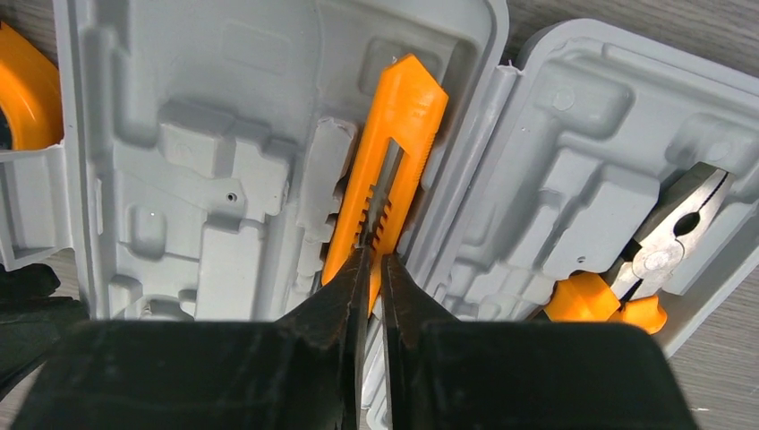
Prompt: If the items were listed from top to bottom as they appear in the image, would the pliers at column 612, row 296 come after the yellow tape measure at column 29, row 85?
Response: yes

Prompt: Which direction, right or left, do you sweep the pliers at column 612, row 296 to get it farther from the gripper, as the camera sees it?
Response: right

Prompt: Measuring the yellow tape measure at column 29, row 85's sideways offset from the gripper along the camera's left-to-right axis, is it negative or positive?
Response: negative

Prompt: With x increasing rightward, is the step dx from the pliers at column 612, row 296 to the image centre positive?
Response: no

